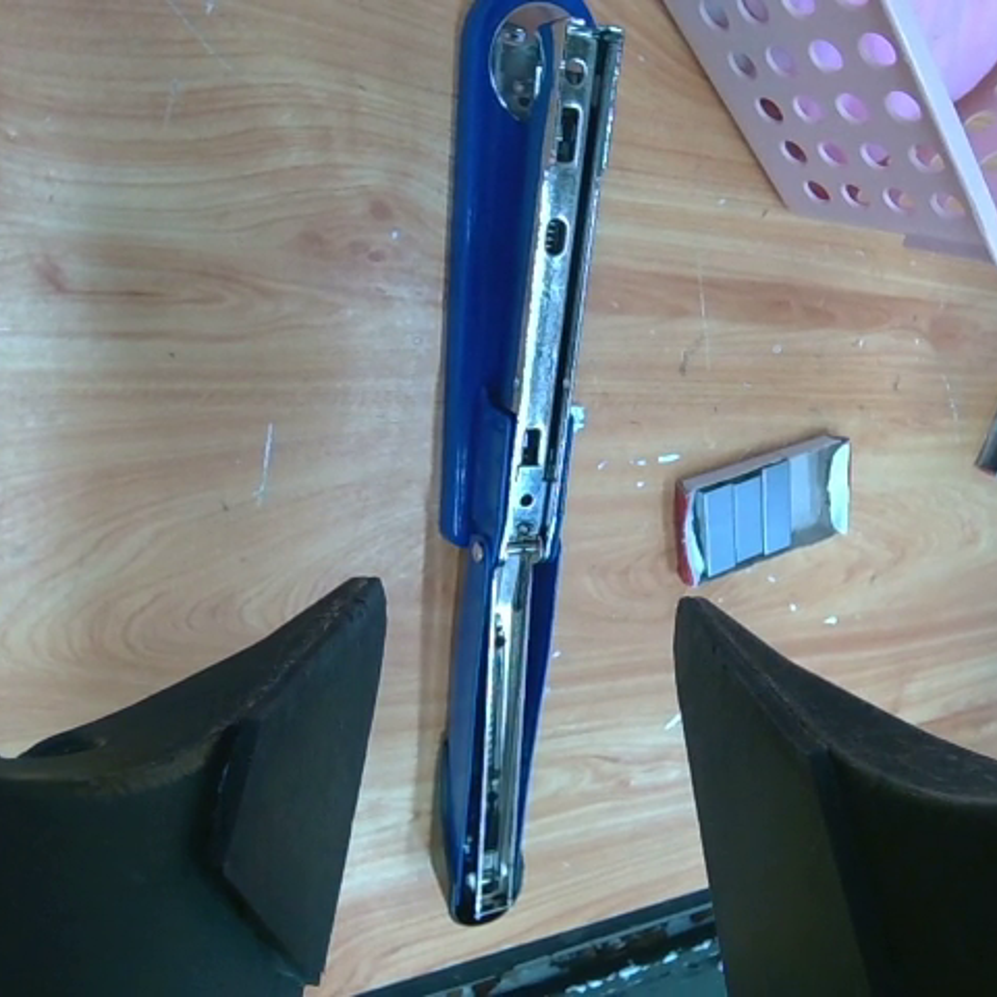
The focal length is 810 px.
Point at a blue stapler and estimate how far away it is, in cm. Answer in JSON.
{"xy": [539, 77], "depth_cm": 19.2}
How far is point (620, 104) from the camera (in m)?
0.226
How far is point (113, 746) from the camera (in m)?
0.072
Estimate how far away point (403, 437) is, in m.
0.234
